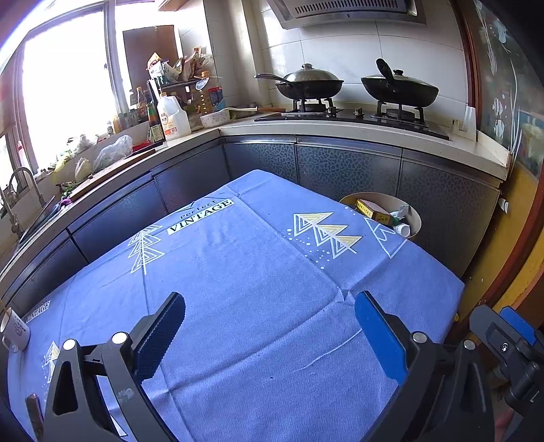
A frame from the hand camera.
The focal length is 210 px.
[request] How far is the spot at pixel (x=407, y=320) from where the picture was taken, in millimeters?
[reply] about 209 mm
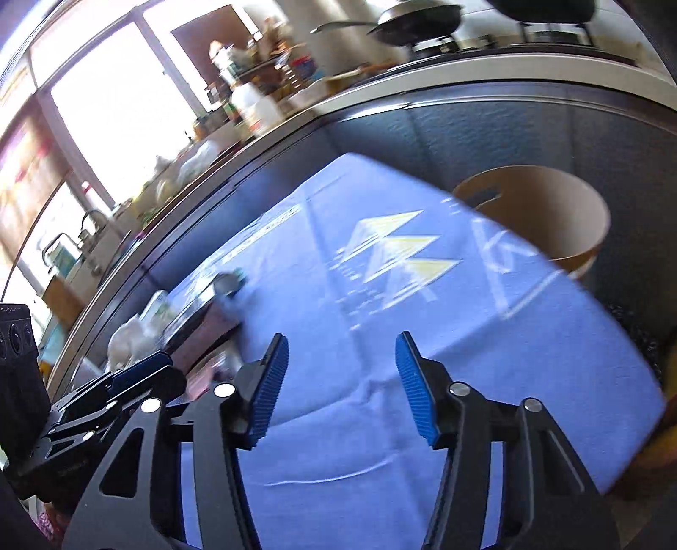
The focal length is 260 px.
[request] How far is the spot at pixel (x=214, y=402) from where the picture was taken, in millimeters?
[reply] about 68 mm
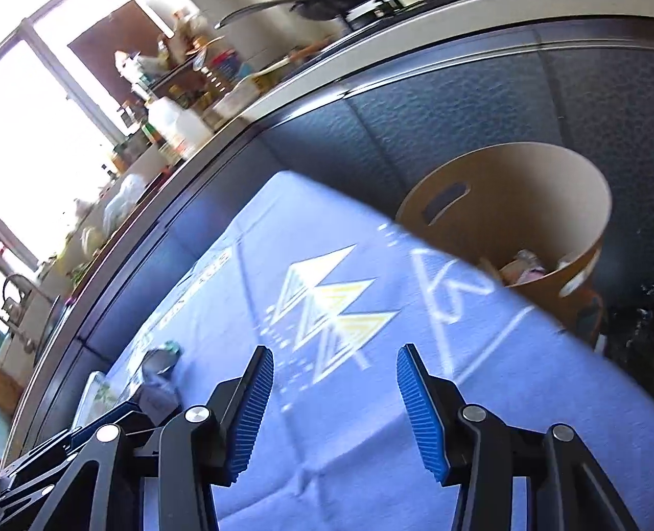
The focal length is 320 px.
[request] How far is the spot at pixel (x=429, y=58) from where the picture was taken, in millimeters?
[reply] about 370 mm
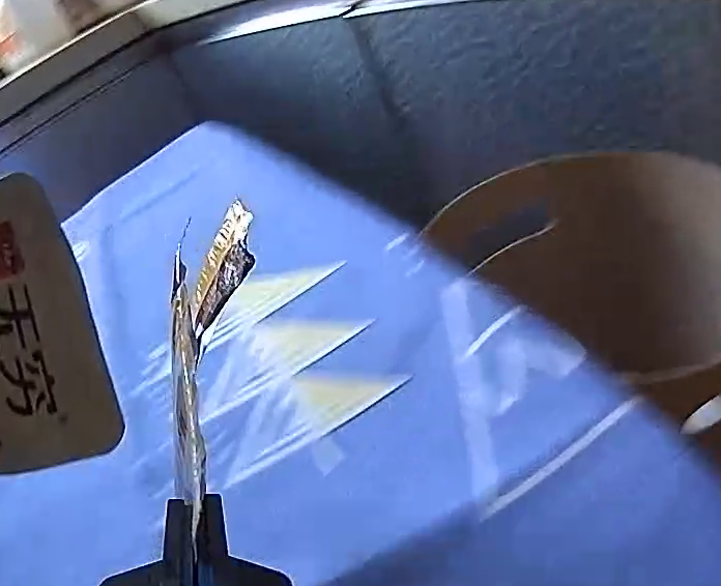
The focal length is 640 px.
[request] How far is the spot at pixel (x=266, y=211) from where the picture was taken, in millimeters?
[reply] about 369 mm
